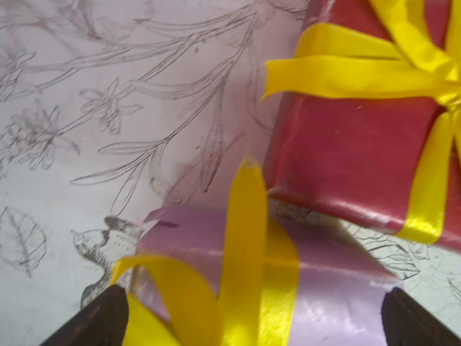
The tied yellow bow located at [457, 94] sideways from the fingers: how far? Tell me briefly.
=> Should be 94 millimetres right.
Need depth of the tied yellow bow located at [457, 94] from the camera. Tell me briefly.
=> It's roughly 121 millimetres from the lens.
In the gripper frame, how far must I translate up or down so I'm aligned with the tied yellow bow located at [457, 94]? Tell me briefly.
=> Approximately 56 millimetres up.
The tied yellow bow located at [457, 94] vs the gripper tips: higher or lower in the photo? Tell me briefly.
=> The tied yellow bow located at [457, 94] is higher in the photo.
